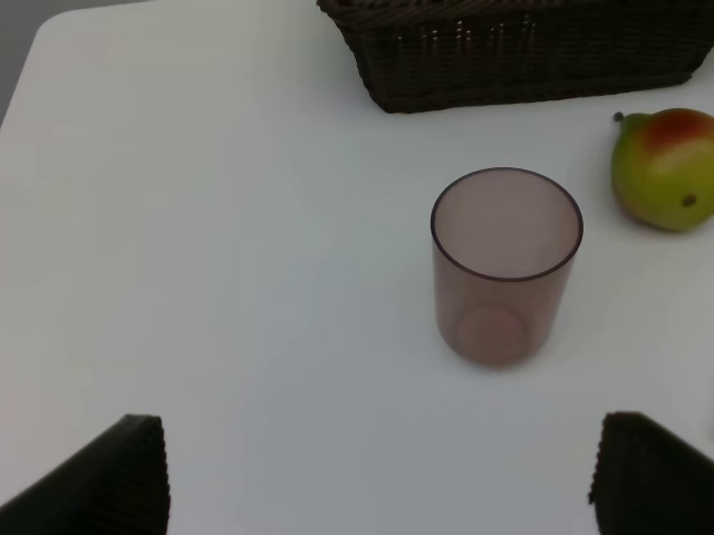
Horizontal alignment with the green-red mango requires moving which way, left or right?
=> right
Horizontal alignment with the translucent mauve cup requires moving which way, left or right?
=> right
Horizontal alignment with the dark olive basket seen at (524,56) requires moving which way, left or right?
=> right
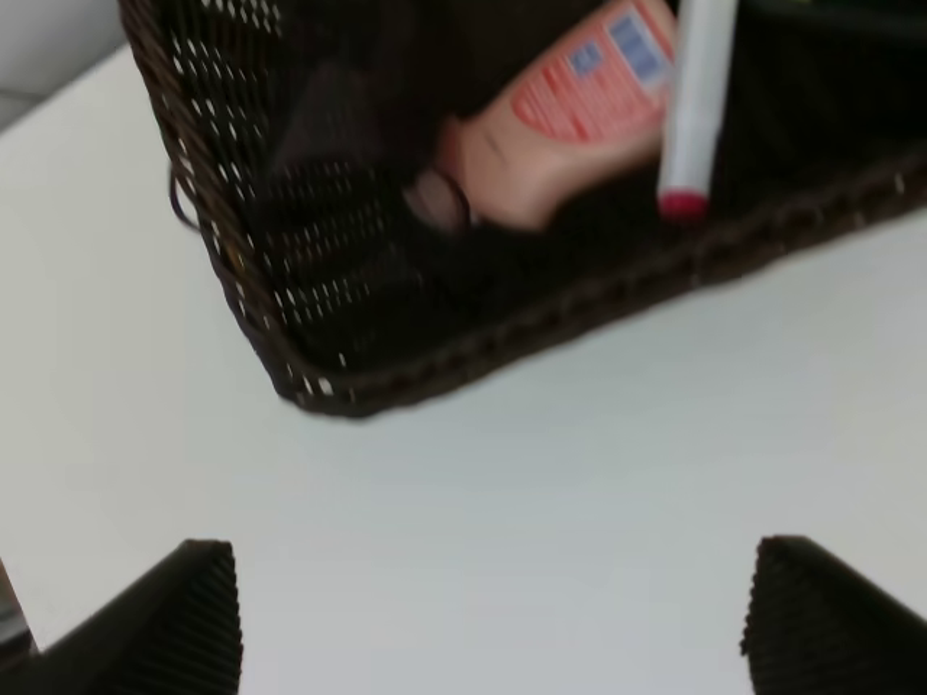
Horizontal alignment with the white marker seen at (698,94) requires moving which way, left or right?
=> right
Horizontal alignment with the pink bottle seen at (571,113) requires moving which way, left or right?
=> right
